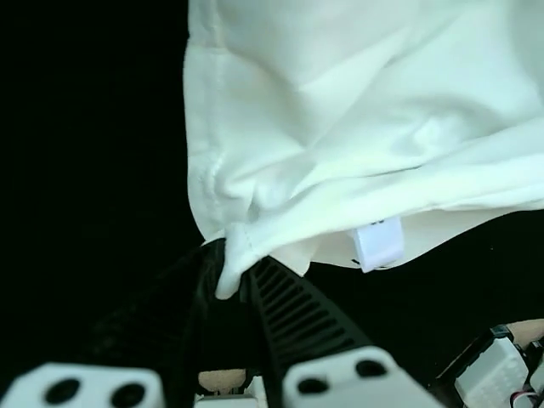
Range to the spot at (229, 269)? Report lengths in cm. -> about 12.5cm
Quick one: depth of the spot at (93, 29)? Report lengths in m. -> about 0.166m
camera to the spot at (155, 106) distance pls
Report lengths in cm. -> about 18.0cm
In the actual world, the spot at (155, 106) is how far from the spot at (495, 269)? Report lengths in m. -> about 0.208m
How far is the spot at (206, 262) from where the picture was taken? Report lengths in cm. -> about 12.0cm
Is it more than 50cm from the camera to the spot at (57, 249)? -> nope
